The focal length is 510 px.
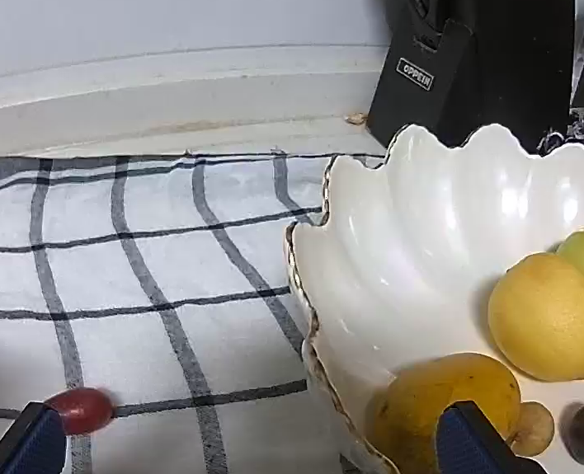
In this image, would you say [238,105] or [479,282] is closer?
[479,282]

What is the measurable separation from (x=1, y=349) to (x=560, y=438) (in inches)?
10.71

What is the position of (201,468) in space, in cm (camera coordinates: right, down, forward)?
(-3.5, 9.2, 18.6)

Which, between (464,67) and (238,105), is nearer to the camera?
(464,67)

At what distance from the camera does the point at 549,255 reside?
0.716 ft

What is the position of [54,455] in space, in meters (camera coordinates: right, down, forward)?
(-0.050, 0.047, 0.093)

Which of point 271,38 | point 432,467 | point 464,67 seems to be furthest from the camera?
point 271,38

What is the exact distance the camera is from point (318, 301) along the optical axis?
0.19 meters

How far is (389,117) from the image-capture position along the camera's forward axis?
396 millimetres

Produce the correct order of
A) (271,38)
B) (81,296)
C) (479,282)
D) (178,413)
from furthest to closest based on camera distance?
1. (271,38)
2. (479,282)
3. (81,296)
4. (178,413)

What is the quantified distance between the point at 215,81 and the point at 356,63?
0.13 m

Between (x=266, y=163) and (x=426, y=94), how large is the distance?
0.13 metres

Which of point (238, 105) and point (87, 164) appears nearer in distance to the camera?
point (87, 164)

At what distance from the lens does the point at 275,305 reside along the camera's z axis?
0.856ft

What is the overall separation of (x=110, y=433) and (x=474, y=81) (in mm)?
311

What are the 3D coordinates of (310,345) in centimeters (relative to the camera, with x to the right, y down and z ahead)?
(0.6, 3.3, 15.2)

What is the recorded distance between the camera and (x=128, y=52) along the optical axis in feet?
1.19

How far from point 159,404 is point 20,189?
0.628 ft

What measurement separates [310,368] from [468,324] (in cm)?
14.4

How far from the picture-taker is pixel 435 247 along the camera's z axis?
281mm

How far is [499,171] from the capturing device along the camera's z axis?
11.59 inches

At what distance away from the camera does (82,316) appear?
24.1 centimetres

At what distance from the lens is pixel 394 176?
26.9cm
